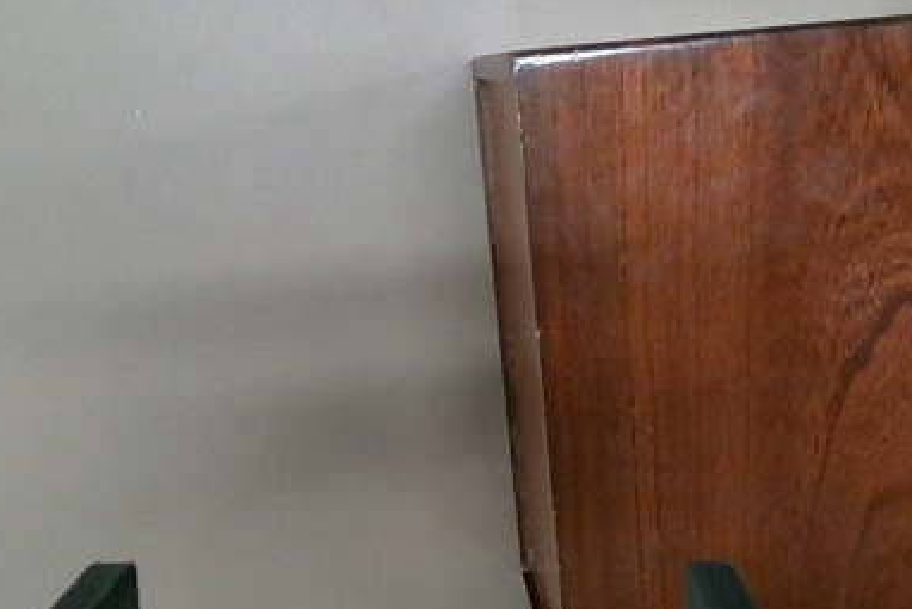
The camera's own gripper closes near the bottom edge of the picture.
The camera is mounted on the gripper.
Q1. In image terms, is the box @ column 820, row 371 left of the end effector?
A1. no

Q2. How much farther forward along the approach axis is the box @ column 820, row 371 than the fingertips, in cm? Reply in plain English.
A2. 22.4 centimetres in the pointing direction.

